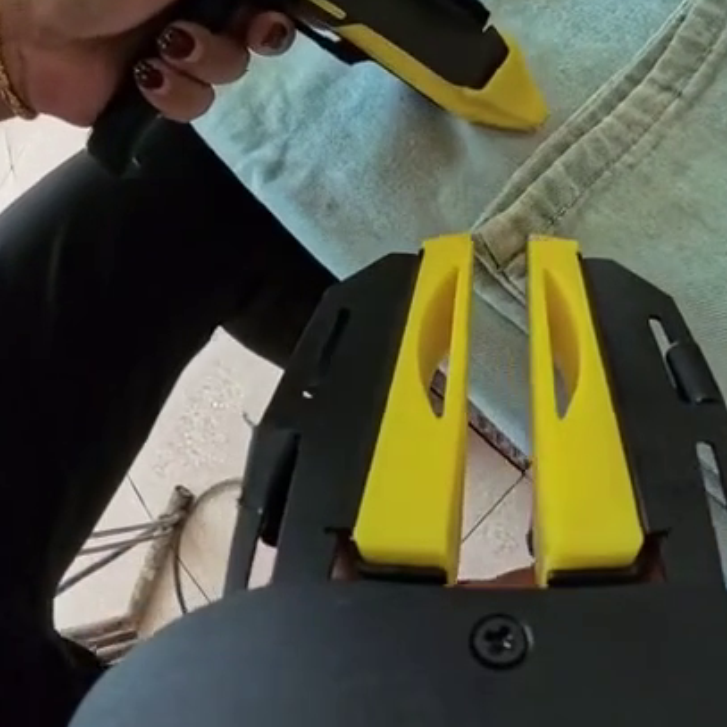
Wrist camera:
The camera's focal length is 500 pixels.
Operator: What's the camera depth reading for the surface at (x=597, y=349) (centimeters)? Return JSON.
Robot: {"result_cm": 8.2}
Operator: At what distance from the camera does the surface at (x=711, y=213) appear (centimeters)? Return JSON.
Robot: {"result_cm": 17.2}
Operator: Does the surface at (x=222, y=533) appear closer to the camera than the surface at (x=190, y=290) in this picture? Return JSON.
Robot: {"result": false}
